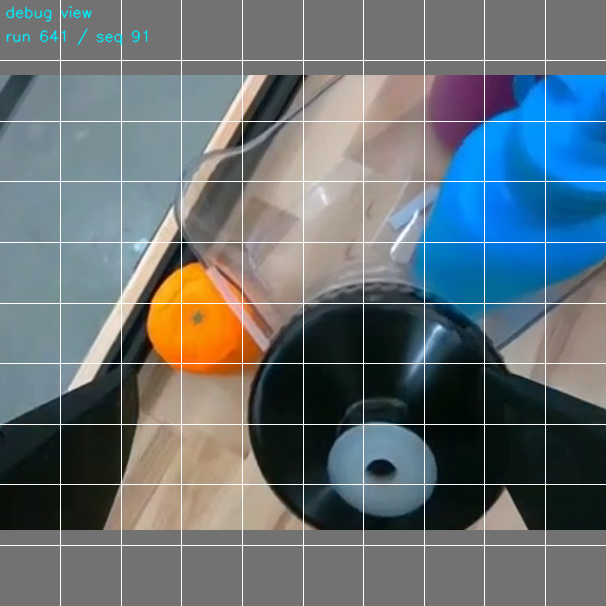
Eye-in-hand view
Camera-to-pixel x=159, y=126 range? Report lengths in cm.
Approximately 133.0 centimetres.
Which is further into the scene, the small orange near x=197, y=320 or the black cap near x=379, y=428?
The small orange is more distant.
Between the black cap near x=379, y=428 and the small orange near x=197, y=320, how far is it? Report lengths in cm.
The distance is about 20.2 centimetres.
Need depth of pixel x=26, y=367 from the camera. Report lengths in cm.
Somewhere near 126.8 centimetres.
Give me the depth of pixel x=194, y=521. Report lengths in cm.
The depth is 32.5 centimetres.
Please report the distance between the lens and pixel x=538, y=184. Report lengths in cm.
Roughly 16.7 centimetres.
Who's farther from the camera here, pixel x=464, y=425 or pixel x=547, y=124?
Pixel x=547, y=124 is further away.
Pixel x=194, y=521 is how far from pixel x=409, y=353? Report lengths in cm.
Estimated: 26.5 centimetres.
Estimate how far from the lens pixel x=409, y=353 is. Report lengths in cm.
11.8 centimetres or so.
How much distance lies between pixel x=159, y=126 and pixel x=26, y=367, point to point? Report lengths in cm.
~74.8 centimetres
